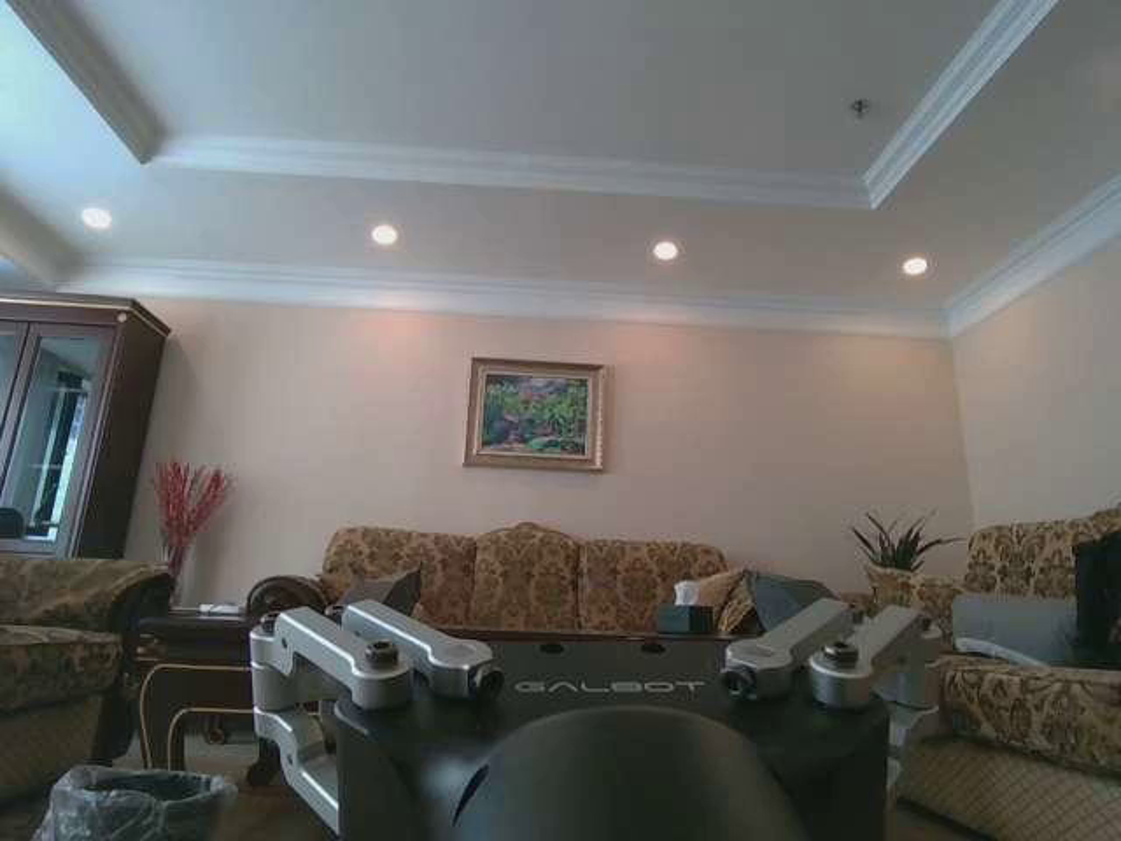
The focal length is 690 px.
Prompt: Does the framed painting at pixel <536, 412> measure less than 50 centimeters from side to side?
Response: no

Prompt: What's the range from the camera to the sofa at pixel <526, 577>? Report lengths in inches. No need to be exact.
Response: about 135 inches

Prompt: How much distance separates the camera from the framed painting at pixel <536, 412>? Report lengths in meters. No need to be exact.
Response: about 3.98 meters

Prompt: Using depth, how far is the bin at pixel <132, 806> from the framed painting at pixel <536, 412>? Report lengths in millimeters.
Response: about 3097 millimeters

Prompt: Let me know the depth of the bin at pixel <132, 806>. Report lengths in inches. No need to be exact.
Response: about 39 inches

